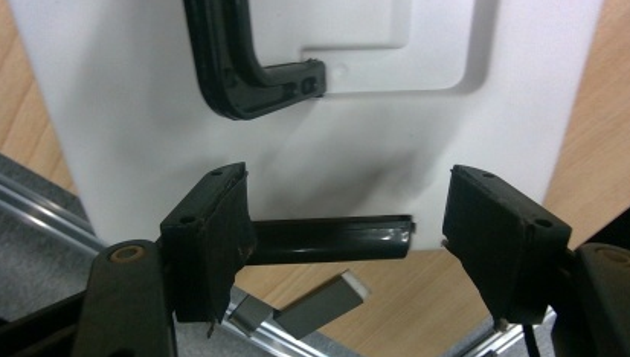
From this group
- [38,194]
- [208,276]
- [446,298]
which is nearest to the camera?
[208,276]

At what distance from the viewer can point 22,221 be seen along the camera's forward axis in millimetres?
826

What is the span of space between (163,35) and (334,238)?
0.277 ft

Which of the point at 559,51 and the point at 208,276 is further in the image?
the point at 559,51

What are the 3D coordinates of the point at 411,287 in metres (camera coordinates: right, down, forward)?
(0.050, 0.057, 0.171)

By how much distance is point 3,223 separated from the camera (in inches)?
32.56

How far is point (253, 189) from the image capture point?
0.099 metres

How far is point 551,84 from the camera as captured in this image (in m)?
0.106

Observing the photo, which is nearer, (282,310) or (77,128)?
(77,128)

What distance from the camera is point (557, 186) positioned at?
151mm

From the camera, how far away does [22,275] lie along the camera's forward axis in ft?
2.922

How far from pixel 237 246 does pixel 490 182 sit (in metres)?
0.067

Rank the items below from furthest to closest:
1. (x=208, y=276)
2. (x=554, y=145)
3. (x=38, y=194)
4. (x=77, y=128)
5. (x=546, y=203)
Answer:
1. (x=38, y=194)
2. (x=546, y=203)
3. (x=554, y=145)
4. (x=77, y=128)
5. (x=208, y=276)

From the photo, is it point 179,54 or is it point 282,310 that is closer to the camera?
point 179,54

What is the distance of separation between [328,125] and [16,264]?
1131 mm

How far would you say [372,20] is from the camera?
10.0cm

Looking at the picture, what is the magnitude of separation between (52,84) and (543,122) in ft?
0.494

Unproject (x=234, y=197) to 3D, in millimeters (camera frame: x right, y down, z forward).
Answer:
(-20, 5, 83)

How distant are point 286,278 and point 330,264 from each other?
2.3 centimetres

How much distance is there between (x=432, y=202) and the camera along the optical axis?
4.79 inches

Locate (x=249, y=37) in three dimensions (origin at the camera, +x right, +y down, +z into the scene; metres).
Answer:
(-0.014, -0.029, 0.068)

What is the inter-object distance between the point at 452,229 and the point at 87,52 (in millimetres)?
108

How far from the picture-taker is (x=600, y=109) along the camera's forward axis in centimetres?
13.7
